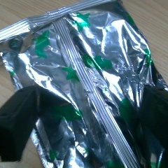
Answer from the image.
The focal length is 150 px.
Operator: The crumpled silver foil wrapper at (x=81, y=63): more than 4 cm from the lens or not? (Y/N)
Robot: Y
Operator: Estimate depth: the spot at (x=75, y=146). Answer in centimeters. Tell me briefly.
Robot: The camera sees the spot at (x=75, y=146) at a depth of 7.9 cm.
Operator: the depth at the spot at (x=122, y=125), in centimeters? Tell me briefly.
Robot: Along the camera's viewing axis, the spot at (x=122, y=125) is 8.5 cm out.
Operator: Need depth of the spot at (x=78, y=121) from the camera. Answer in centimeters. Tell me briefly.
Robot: Looking through the camera, the spot at (x=78, y=121) is about 8.3 cm away.
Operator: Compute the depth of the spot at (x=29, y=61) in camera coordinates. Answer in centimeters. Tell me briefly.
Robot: Along the camera's viewing axis, the spot at (x=29, y=61) is 8.7 cm out.
